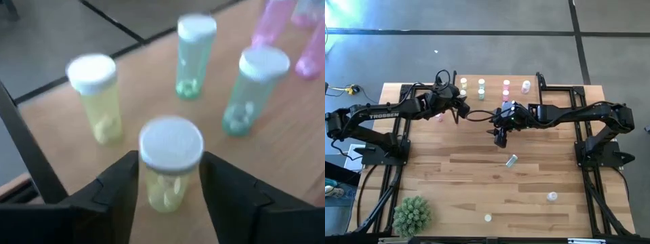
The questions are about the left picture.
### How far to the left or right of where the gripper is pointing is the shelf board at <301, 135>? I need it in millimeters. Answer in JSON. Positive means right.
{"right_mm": 104}

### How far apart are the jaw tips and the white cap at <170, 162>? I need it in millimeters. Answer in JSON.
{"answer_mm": 24}

